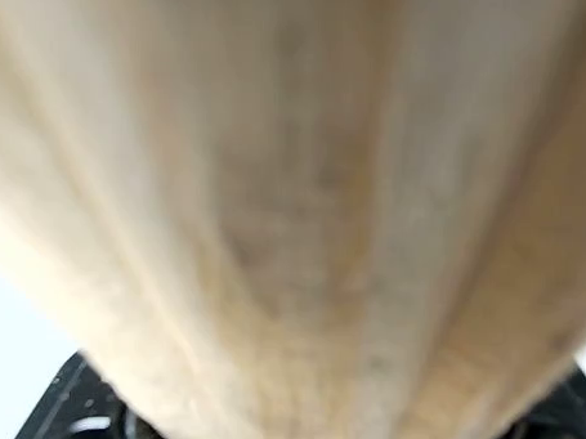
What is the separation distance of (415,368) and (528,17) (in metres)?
0.051

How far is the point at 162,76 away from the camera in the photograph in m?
0.054

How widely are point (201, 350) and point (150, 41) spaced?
4.5 centimetres

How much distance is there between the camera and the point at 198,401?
0.064m

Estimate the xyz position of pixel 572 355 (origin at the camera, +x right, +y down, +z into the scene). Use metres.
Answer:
(0.036, 0.018, 0.050)

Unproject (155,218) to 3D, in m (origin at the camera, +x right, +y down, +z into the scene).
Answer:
(-0.020, 0.000, 0.057)

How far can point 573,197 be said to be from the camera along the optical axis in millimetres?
50

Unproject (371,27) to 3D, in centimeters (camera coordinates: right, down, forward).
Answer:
(1.0, -2.4, 4.9)

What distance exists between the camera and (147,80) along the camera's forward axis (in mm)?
55

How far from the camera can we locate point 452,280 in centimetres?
5.2

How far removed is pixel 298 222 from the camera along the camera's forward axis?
0.053 metres

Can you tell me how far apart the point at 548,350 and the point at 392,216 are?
2.6 cm

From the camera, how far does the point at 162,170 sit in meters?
0.056

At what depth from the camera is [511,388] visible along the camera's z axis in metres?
0.048

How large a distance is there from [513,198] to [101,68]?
59 mm

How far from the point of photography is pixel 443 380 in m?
0.058

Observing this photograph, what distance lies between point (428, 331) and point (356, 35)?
4.0 cm
